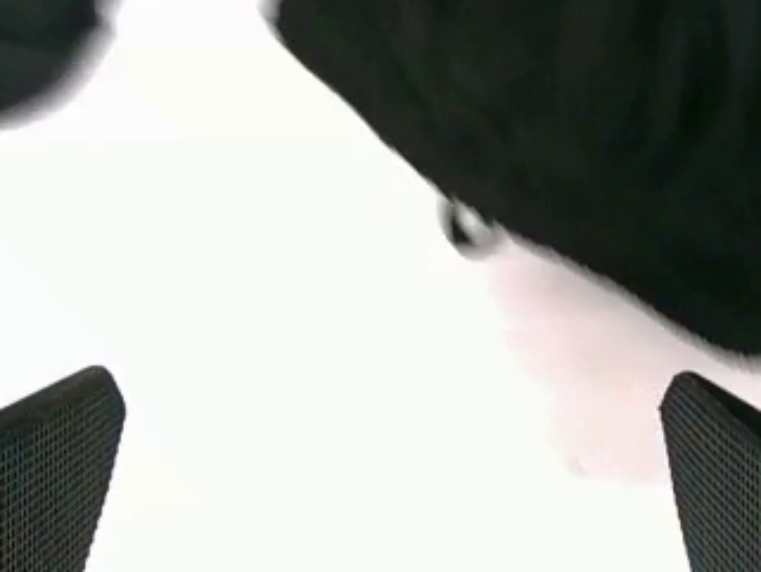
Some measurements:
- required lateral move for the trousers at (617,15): Right
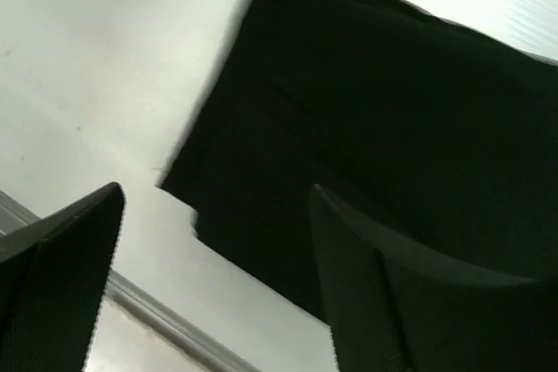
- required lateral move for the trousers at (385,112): Right
